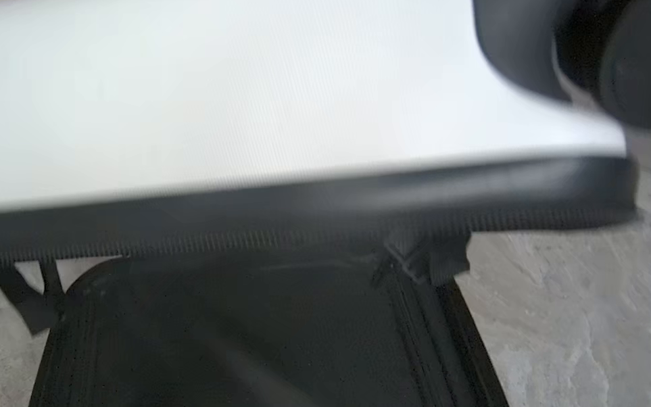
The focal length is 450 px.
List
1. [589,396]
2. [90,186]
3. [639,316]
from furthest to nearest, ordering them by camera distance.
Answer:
[639,316] > [589,396] > [90,186]

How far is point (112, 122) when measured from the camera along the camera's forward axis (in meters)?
0.129

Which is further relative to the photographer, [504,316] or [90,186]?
[504,316]

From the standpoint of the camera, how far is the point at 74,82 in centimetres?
13.0

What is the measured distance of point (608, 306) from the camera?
1.829 feet

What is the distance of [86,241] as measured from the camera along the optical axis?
124mm

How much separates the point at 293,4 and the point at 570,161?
0.090 metres

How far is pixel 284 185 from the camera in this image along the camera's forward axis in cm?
13.1

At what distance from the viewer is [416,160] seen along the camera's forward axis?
0.449 ft

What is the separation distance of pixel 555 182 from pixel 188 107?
0.106 meters

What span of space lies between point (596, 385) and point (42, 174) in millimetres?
538

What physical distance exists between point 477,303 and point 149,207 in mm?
478

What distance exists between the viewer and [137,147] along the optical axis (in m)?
0.128

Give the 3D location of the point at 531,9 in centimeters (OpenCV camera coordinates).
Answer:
(6.0, -5.5, 15.3)

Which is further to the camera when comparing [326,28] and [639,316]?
[639,316]

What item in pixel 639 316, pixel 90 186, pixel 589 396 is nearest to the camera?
pixel 90 186

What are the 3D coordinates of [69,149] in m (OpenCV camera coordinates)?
(-0.078, -0.016, 0.127)

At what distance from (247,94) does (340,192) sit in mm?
39

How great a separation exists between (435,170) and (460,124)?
15mm

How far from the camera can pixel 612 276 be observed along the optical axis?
1.912ft

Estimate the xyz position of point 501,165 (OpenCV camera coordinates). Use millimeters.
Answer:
(48, -10, 140)

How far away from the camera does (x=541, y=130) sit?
0.144 meters
